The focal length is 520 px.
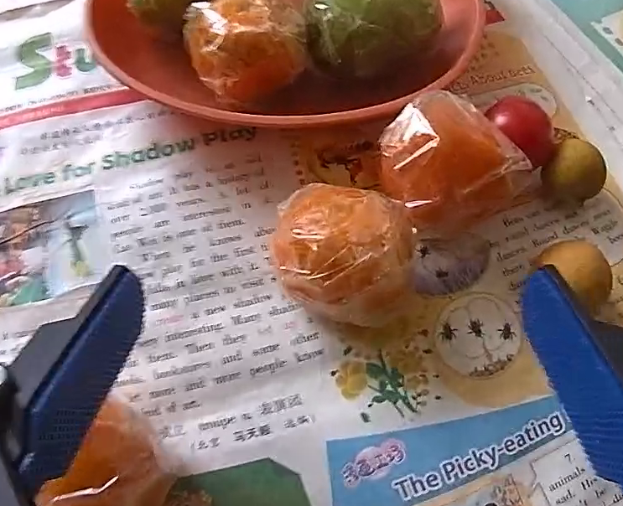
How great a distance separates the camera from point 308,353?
0.151m

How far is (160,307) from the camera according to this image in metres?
0.155

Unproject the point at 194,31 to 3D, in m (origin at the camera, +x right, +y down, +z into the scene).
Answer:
(-0.041, -0.074, 0.161)

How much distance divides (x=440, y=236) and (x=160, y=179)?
0.094 m

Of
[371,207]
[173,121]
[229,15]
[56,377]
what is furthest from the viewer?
[173,121]

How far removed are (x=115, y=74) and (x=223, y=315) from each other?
8.7 cm

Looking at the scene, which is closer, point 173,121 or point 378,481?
point 378,481

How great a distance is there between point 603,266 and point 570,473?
0.065 metres

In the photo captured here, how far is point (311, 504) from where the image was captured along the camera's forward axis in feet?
0.440

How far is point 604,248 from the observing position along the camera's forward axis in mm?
163

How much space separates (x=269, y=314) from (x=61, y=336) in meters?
0.074

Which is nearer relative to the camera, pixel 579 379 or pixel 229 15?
pixel 579 379

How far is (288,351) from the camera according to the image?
15.1 centimetres

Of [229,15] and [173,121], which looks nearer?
[229,15]

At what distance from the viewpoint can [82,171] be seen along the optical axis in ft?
0.561

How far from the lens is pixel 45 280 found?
156 mm

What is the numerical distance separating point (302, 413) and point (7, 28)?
0.209 m

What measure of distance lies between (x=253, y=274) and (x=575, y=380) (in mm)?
100

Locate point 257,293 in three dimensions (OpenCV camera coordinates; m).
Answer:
(-0.016, 0.013, 0.158)

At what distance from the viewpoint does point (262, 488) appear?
0.136 meters

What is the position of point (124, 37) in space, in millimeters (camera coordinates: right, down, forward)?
(-74, -80, 178)

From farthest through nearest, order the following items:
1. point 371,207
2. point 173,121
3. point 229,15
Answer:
point 173,121
point 229,15
point 371,207

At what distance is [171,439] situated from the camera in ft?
0.461
